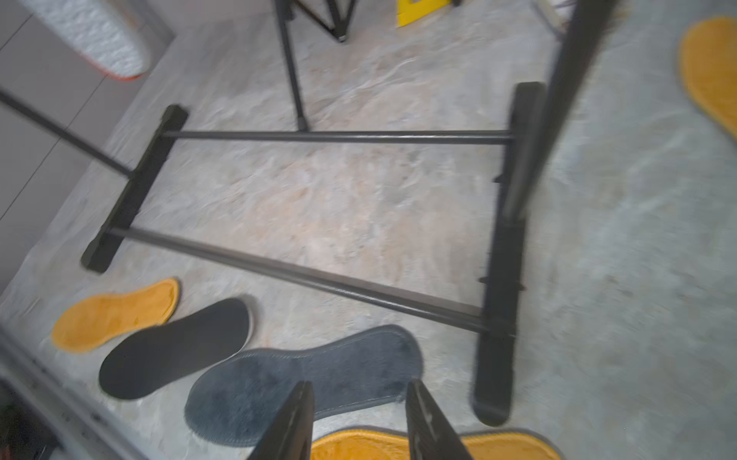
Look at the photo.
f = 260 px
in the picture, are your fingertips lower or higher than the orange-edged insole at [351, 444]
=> The fingertips are higher in the picture.
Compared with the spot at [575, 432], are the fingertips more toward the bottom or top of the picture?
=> The fingertips are nearer the top of the picture than the spot at [575, 432].
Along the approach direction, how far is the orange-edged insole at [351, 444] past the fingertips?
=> Roughly 2.7 inches ahead of the tips.
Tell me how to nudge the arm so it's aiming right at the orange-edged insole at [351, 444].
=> 0.2 inches to the left and 6.4 inches down.
